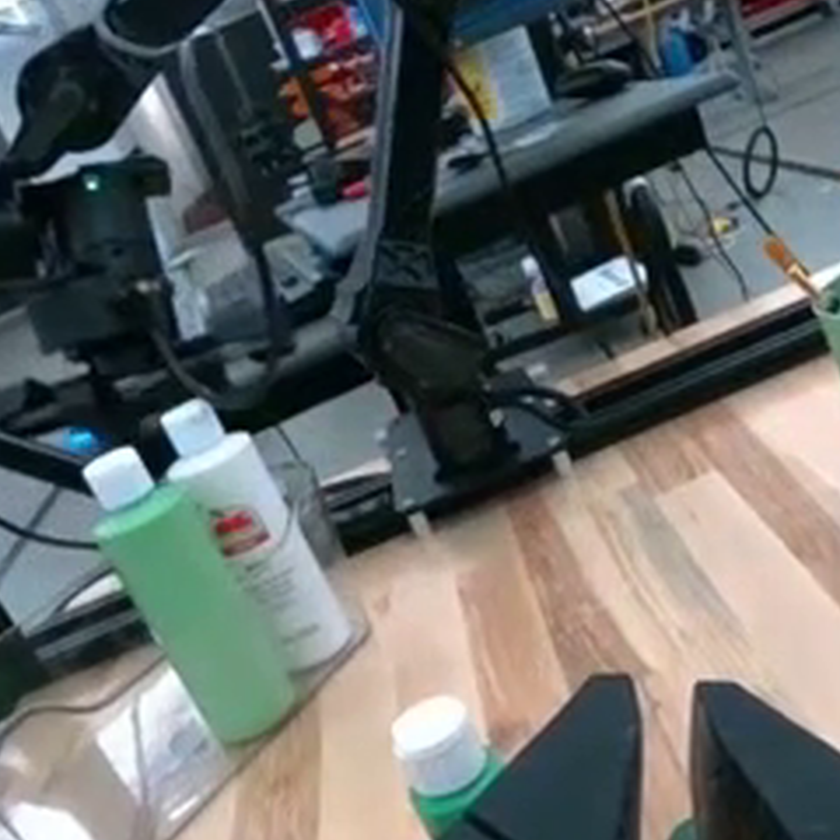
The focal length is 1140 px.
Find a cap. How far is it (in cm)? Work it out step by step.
Location: (432, 733)
Edges: (420, 705), (457, 789)
Apparent size = √((457 - 420)² + (789 - 705)²) = 92 px
Real size ≈ 3.0 cm
Distance from the camera = focal length × real size / apparent size = 1140 × 3.0 / 92 = 37.2 cm
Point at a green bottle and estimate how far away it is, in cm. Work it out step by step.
Location: (197, 610)
Edges: (102, 456), (272, 729)
Apparent size = √((272 - 102)² + (729 - 456)²) = 322 px
Real size ≈ 17.0 cm
Distance from the camera = focal length × real size / apparent size = 1140 × 17.0 / 322 = 60.2 cm
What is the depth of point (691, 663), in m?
0.537
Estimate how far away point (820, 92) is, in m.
5.166
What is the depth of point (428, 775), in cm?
37.8
